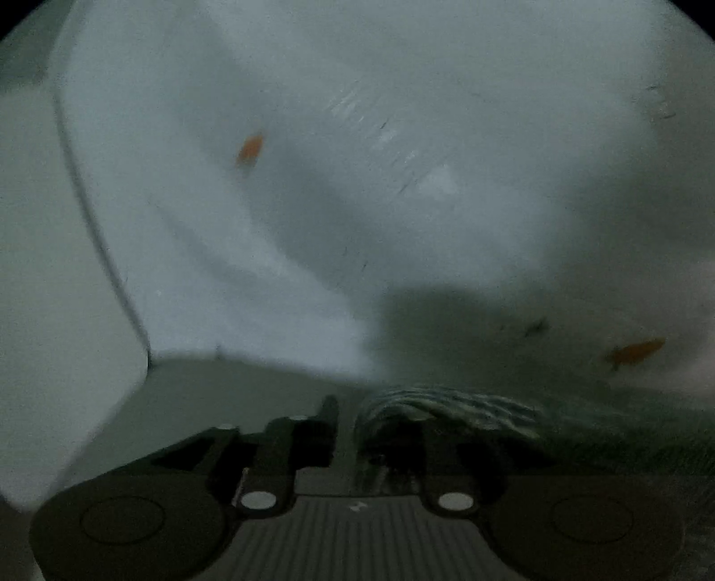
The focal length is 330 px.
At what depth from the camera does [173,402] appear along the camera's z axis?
46.9 cm

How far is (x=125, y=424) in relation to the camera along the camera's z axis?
0.425 m

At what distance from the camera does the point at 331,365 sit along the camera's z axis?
47.2 centimetres

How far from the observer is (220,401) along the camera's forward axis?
467 millimetres

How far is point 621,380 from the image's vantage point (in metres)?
0.299
